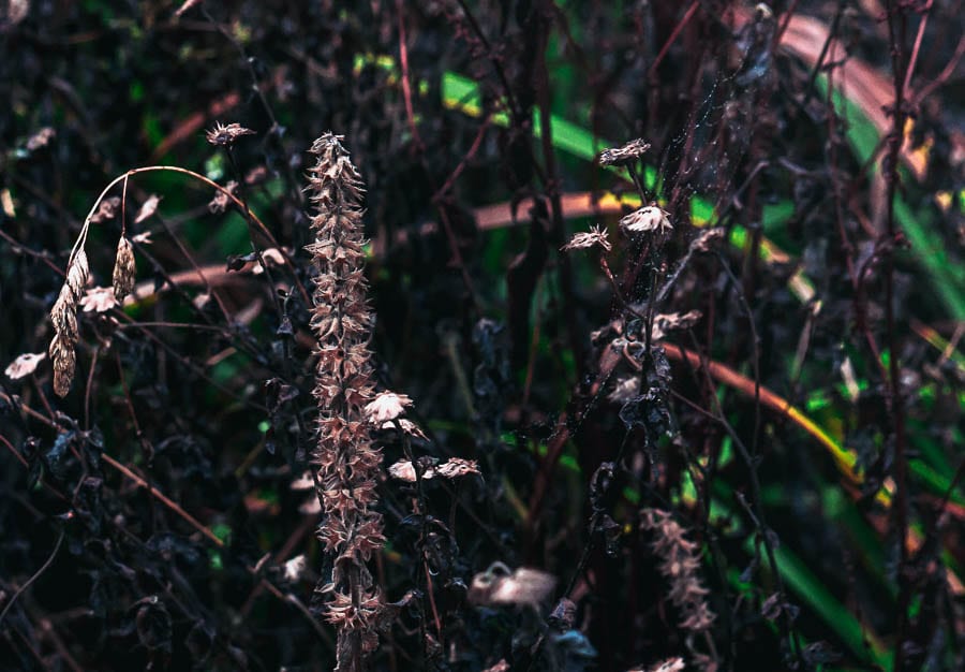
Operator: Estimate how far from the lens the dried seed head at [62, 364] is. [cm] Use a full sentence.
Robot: Measured from the camera, the dried seed head at [62, 364] is 44.8 centimeters away.
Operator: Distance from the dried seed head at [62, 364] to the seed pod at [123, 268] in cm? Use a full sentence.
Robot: The seed pod at [123, 268] and the dried seed head at [62, 364] are 3.8 centimeters apart.
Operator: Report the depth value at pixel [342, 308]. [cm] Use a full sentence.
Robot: The estimated depth of pixel [342, 308] from the camera is 44.8 centimeters.
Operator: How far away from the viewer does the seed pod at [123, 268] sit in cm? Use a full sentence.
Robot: From the viewpoint of this photo, the seed pod at [123, 268] is 47.0 centimeters away.
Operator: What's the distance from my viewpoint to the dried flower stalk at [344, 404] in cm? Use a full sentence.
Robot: The dried flower stalk at [344, 404] sits 45.3 centimeters from the camera.
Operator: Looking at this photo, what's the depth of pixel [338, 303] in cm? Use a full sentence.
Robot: The depth of pixel [338, 303] is 44.7 centimeters.
